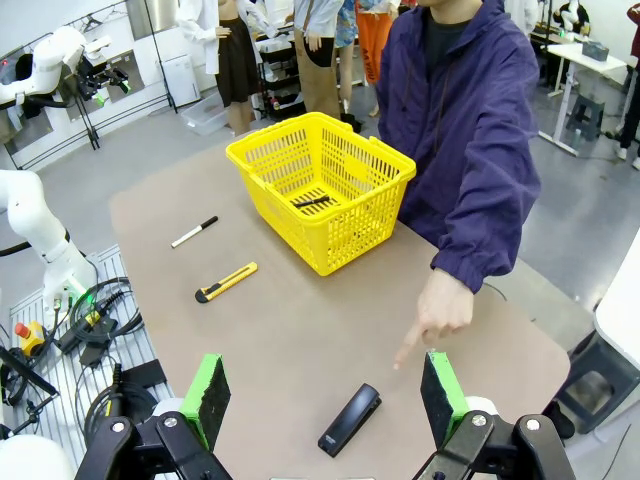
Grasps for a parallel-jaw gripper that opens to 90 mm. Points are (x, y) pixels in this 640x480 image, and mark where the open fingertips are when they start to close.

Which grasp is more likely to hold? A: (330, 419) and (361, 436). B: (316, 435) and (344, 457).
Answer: A

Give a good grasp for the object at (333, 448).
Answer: [[336, 411], [364, 431]]

